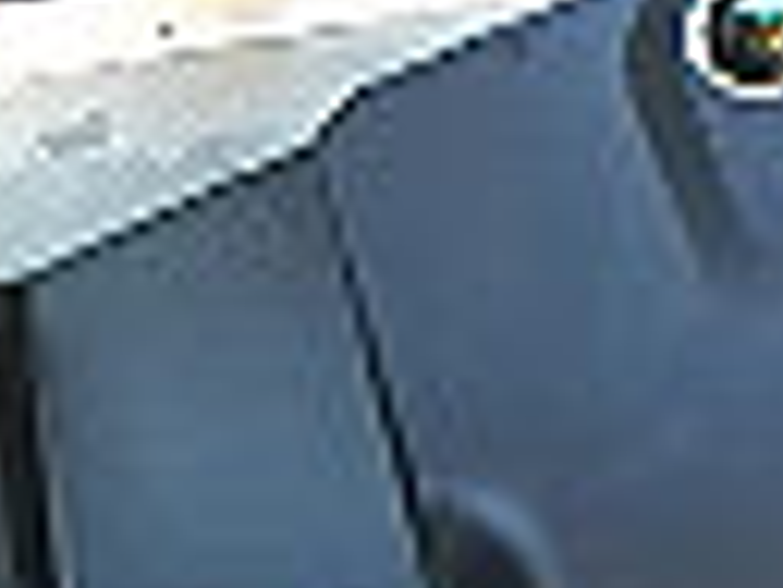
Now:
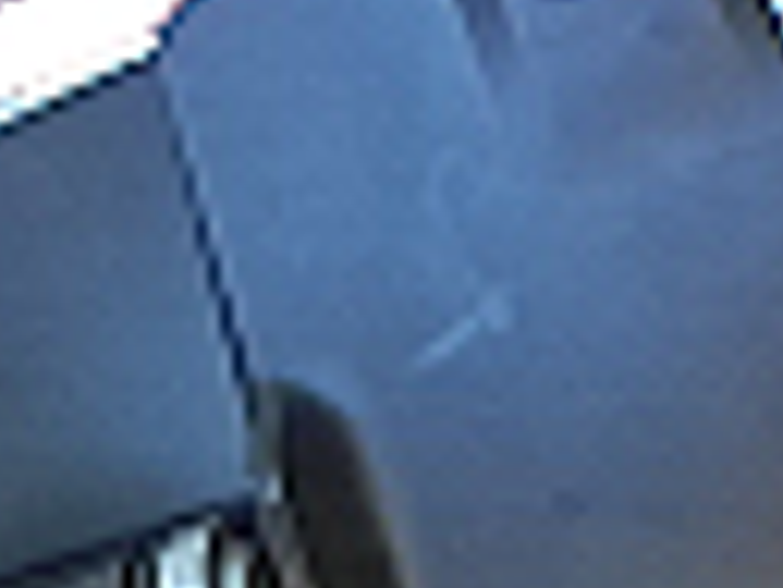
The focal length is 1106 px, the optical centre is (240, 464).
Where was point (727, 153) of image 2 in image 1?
out of view
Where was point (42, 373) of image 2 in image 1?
[201, 472]
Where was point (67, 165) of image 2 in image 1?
[226, 260]
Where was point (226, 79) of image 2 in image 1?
[395, 184]
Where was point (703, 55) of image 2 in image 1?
out of view
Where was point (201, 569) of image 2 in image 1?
out of view
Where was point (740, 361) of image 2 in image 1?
out of view
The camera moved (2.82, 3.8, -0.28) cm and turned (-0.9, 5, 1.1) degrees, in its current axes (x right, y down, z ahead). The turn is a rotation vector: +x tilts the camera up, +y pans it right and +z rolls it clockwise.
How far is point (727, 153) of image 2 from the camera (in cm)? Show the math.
Match in image 1: out of view, so can't triangulate
Depth ≈ 39.2 cm
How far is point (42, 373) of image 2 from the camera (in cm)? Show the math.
Match in image 1: (201, 472)
Lens distortion: small
Corrected for the turn = (201, 472) rotated by (0.9, -5, -1.1) degrees = (104, 456)
Disparity in y = 456 - 373 = 83 px
Pixels from centre = 456 - 464 = -8 px
Depth = (focal length * move down - pixels from centre * move ahead) / disparity = (1106 * 3.8 - (-8) * (-0.28)) / 83 = (4202.8 - 2.24) / 83 = 4200.56 / 83 = 50.6 cm
